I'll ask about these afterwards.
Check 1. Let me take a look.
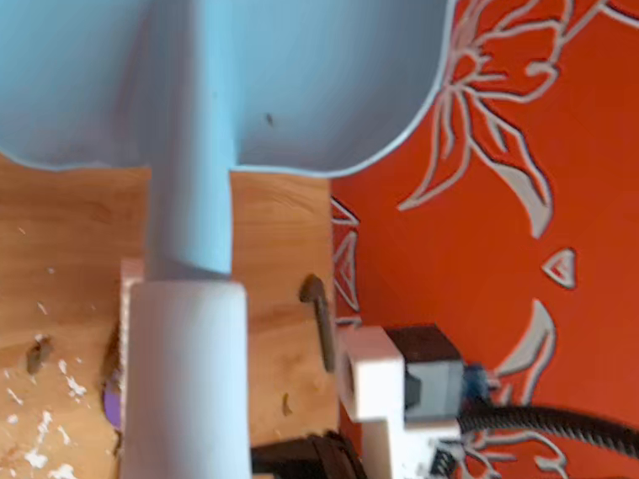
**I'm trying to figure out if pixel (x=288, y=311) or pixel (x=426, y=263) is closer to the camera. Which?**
Pixel (x=288, y=311).

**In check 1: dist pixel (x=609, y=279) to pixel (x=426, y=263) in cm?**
19.9 cm.

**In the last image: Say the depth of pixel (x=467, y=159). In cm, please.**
80.7 cm.

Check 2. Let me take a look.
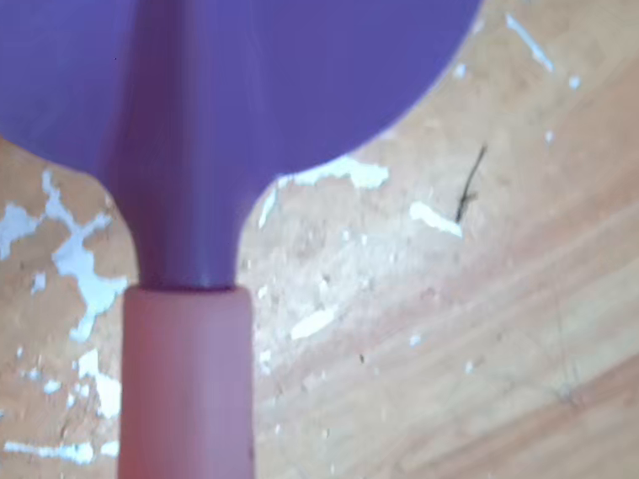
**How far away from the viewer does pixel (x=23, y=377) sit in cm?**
15.8 cm.

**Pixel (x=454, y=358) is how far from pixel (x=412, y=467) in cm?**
4.1 cm.

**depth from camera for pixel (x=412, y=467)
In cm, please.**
21.1 cm.

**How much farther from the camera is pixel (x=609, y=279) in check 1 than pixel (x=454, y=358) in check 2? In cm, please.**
53.8 cm.

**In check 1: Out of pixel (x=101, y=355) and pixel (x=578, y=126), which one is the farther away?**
Pixel (x=578, y=126).

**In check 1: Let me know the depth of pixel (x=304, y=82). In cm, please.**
11.2 cm.

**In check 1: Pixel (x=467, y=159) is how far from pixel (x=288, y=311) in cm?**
30.4 cm.

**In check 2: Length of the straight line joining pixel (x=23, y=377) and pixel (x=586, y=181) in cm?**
18.1 cm.

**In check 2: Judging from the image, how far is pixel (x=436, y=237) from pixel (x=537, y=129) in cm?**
4.0 cm.

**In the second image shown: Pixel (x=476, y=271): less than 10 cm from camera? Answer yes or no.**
No.

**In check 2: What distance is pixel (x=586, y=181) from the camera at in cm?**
19.9 cm.

